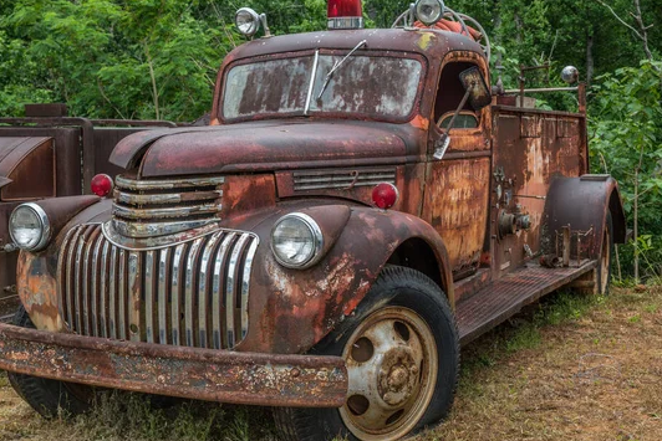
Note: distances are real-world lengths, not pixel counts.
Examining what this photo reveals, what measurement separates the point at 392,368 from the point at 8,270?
2.66 meters

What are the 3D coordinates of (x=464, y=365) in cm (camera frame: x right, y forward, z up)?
(78, 550, -85)

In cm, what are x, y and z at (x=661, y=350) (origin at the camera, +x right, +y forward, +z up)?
(208, 594, -82)

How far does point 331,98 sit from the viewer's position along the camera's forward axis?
509 centimetres

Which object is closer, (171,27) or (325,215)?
(325,215)

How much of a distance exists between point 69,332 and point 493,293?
2.58 m

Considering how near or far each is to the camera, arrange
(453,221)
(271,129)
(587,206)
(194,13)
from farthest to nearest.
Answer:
(194,13) → (587,206) → (453,221) → (271,129)

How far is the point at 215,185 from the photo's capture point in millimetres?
3944

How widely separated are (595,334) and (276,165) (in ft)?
10.4

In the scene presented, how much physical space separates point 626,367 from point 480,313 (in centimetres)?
104

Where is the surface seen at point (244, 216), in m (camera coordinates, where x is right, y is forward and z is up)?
(-0.37, 3.98, 0.02)

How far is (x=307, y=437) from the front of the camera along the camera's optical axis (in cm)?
375

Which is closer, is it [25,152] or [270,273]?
[270,273]

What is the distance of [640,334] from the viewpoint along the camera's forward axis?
251 inches

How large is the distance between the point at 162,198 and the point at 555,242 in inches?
152

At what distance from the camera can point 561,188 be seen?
282 inches

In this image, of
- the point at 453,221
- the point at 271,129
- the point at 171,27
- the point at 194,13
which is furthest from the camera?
the point at 194,13

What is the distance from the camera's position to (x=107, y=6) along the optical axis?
32.5 ft

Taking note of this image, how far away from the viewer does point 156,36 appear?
1006cm

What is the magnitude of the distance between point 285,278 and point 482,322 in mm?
1596

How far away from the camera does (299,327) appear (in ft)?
11.9

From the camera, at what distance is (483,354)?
5746 millimetres
